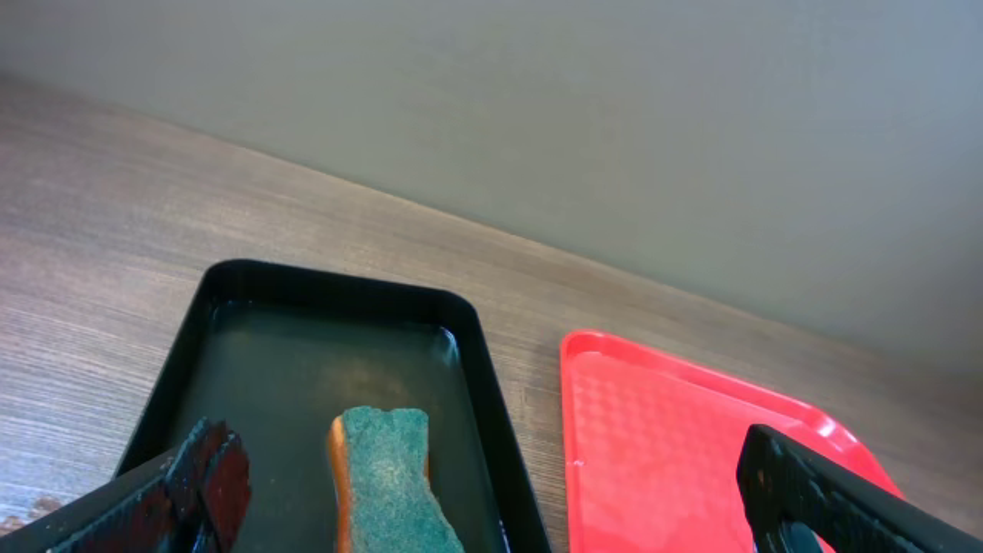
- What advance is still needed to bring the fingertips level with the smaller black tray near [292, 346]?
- About 21.1 centimetres.
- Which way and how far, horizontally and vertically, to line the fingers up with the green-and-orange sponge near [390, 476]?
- Left 5.1 centimetres, then down 12.8 centimetres.
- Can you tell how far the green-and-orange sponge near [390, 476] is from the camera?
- About 25.1 centimetres.
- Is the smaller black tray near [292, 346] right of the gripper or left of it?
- Left.
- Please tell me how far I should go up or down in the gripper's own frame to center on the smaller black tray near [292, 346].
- Down 11.8 centimetres.
